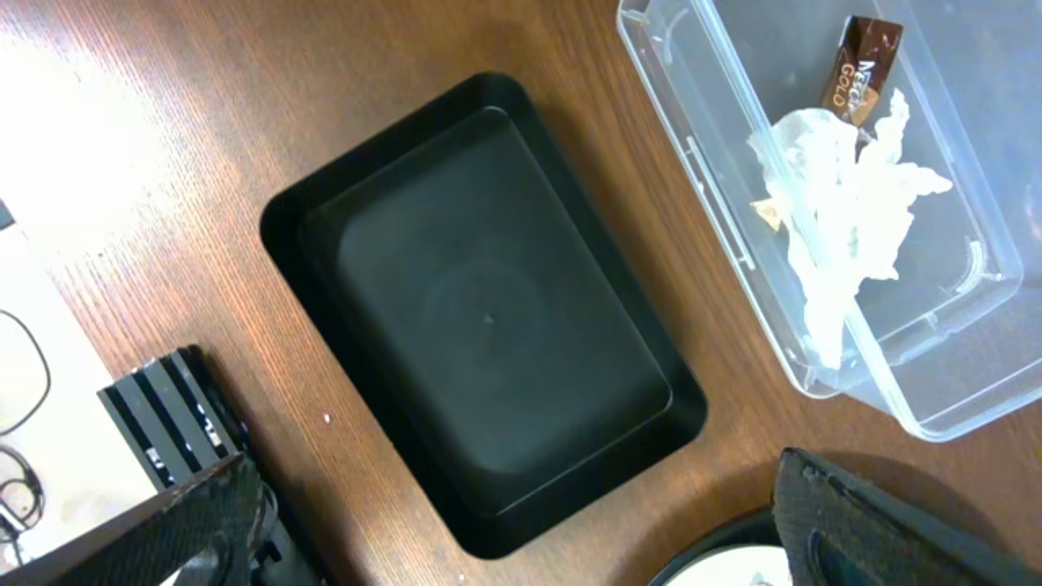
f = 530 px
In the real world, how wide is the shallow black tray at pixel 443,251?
I'd put it at 19.7 centimeters.
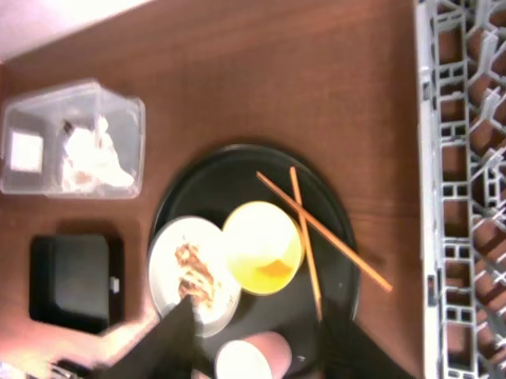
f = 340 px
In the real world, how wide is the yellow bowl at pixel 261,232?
I'd put it at 10.6 centimeters.
